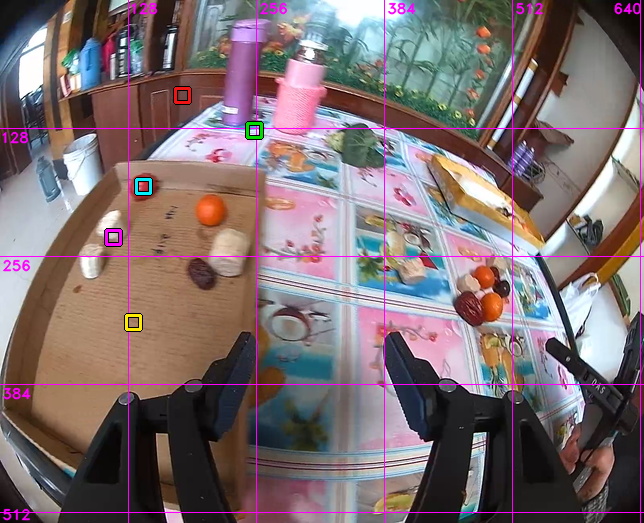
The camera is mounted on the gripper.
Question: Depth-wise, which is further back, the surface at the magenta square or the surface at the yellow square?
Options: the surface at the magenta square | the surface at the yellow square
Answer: the surface at the magenta square

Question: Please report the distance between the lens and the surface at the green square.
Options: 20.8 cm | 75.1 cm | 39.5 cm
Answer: 39.5 cm

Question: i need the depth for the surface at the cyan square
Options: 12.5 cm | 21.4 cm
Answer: 21.4 cm

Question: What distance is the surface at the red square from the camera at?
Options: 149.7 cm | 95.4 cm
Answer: 95.4 cm

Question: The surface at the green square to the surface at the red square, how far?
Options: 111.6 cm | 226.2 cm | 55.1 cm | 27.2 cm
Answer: 111.6 cm

